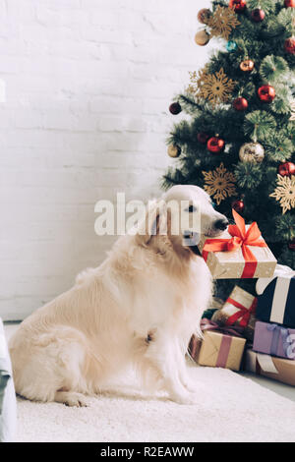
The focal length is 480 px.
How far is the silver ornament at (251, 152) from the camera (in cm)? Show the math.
Endpoints: (239, 152), (264, 152)
Actual span ≈ 12.5 cm
Span in pixels = 264 - 239 = 25 px
Distance from the camera = focal length × actual span / span in pixels = 480 × 12.5 / 25 = 240.0 cm
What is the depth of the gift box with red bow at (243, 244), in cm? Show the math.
Endpoints: (201, 253), (272, 253)
Actual span ≈ 28.2 cm
Span in pixels = 272 - 201 = 71 px
Distance from the camera = focal length × actual span / span in pixels = 480 × 28.2 / 71 = 190.6 cm
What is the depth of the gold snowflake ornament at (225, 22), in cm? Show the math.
Endpoints: (228, 6), (213, 36)
Actual span ≈ 16.7 cm
Span in pixels = √((228 - 213)² + (36 - 6)²) = 34 px
Distance from the camera = focal length × actual span / span in pixels = 480 × 16.7 / 34 = 235.8 cm
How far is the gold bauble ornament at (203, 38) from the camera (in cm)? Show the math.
Endpoints: (202, 29), (202, 46)
Actual span ≈ 9.0 cm
Span in pixels = 46 - 29 = 17 px
Distance from the camera = focal length × actual span / span in pixels = 480 × 9.0 / 17 = 254.1 cm
